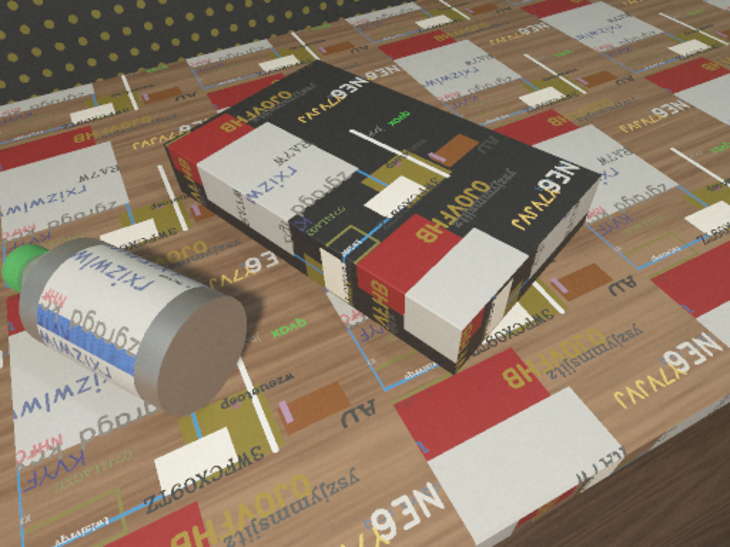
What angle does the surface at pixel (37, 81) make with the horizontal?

90°.

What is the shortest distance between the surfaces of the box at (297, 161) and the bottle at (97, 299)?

5.8 centimetres.

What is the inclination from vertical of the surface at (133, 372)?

28°.

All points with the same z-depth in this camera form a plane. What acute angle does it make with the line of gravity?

48°.

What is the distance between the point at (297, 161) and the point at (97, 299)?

15.9 centimetres.

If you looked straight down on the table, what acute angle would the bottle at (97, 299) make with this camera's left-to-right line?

28°.

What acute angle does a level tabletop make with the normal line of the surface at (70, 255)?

83°.

